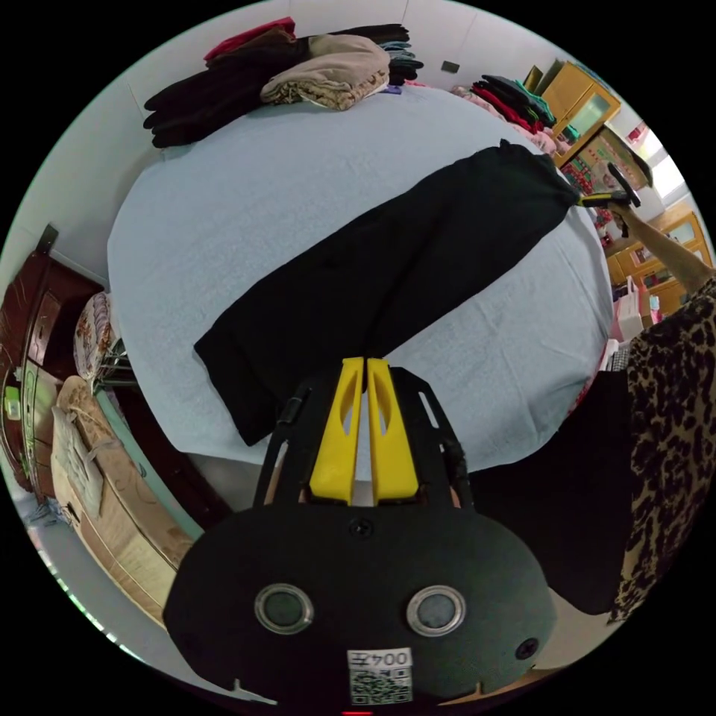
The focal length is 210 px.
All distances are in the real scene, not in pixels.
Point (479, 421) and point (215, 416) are 29.4 cm apart.
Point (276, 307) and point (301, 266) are 5.4 cm apart.
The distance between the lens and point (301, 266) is 21.1 cm.
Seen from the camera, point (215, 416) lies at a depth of 19.0 cm.
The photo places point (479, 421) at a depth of 21.2 cm.
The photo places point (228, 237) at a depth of 20.7 cm.
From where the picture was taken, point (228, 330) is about 19.5 cm away.
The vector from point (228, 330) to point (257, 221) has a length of 14.9 cm.
